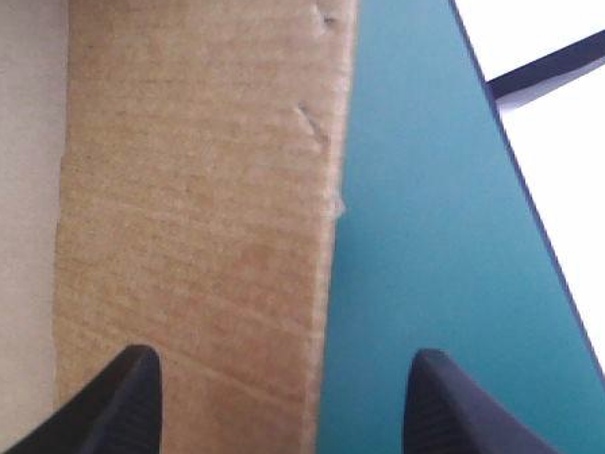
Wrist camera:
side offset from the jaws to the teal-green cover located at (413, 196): 4.1 centimetres right
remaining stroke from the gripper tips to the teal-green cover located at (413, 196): 9.0 centimetres
